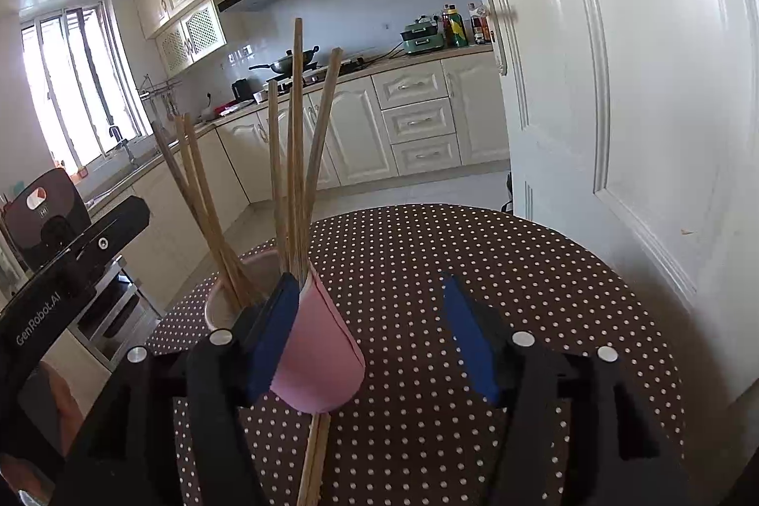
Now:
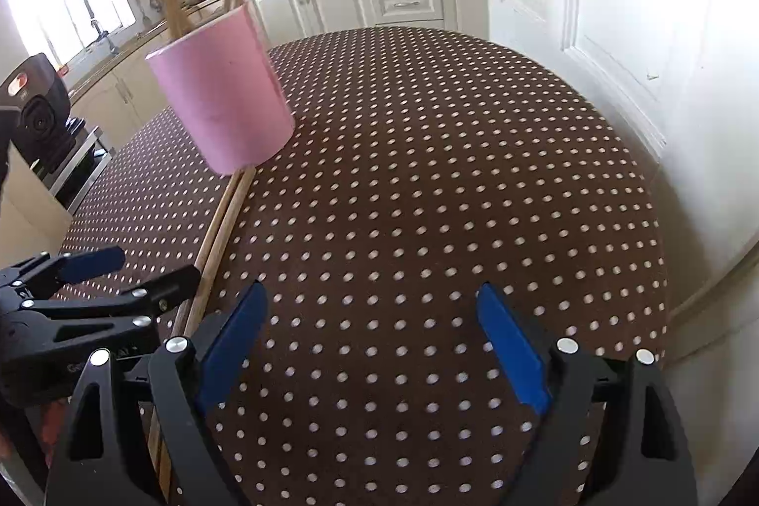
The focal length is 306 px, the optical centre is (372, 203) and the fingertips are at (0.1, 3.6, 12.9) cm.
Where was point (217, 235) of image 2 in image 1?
[310, 486]
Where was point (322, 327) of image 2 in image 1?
out of view
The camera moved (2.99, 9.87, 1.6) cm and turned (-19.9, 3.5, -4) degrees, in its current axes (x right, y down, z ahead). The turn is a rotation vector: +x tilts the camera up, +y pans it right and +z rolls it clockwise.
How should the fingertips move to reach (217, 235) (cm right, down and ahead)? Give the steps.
Match in image 1: (310, 486)
Lens distortion: too large to triangulate
Depth by eye ~ 16.1 cm
Right of the camera ~ -9.1 cm
Down from the camera ~ 1.8 cm
Offset = (right, down, depth) - fingertips = (-9.1, 1.8, 16.1) - (0.1, 3.6, 12.9) = (-9.2, -1.8, 3.2) cm
Would closing now pinch that exact spot? no
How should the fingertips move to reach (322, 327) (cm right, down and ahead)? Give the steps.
Match in image 1: out of view, so can't triangulate
Depth by eye ~ 12.1 cm
Right of the camera ~ -2.1 cm
Down from the camera ~ 5.2 cm
Offset = (right, down, depth) - fingertips = (-2.1, 5.2, 12.1) - (0.1, 3.6, 12.9) = (-2.2, 1.6, -0.8) cm
Would closing now pinch that exact spot? maybe
